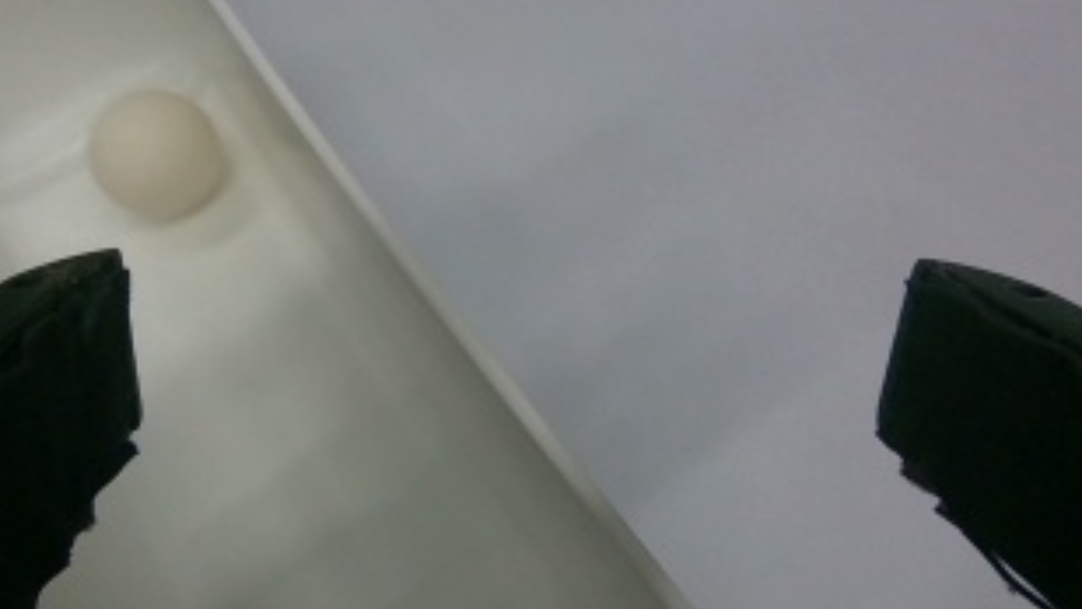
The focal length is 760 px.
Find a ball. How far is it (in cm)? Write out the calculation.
Position in the image: (155, 155)
Edges: (109, 107), (205, 204)
Span in pixels = √((205 - 109)² + (204 - 107)²) = 136 px
Real span ≈ 4.2 cm
Depth = focal length · real span / span in pixels = 760 · 4.2 / 136 = 23.5 cm
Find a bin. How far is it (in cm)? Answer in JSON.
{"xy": [271, 414], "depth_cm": 22.6}
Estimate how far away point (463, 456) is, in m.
0.217
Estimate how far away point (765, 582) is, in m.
0.200
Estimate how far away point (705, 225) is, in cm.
24.3
